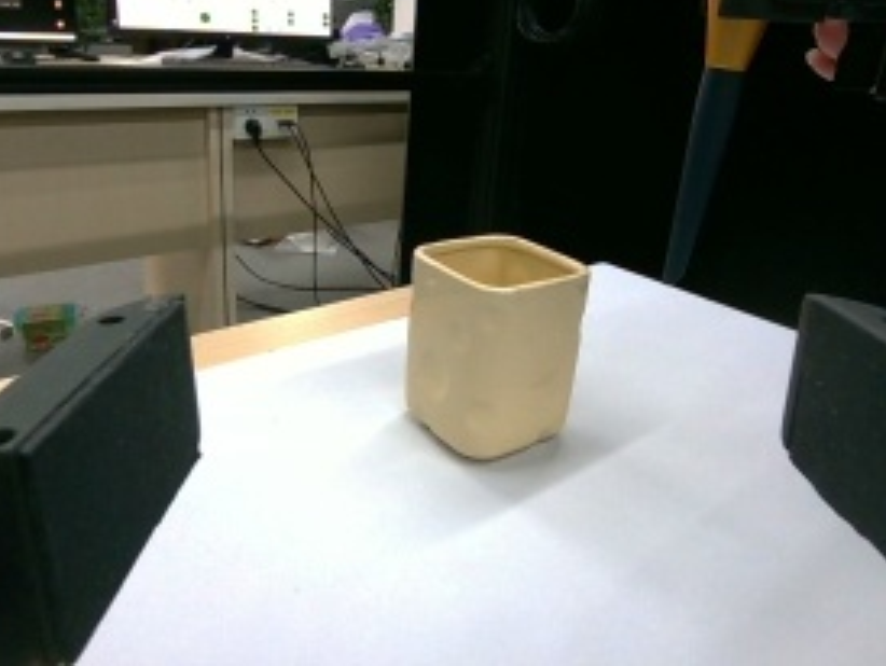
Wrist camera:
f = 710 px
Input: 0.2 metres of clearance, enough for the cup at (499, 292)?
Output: Yes.
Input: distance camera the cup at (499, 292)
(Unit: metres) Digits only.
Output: 0.36
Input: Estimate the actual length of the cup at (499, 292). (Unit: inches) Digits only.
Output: 5
